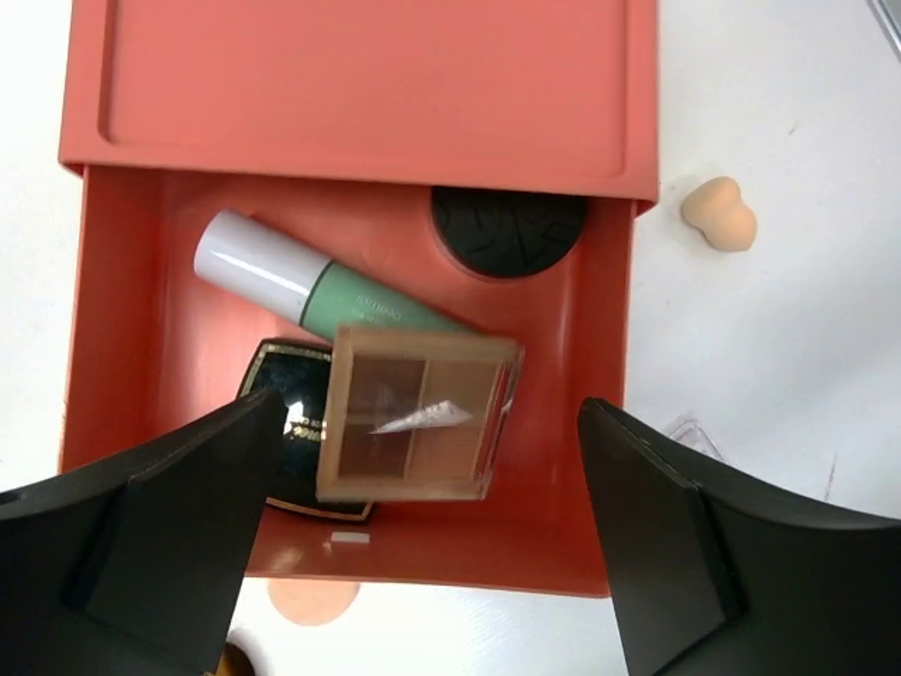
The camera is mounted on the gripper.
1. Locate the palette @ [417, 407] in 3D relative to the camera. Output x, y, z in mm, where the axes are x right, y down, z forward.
(-12, 23, 200)
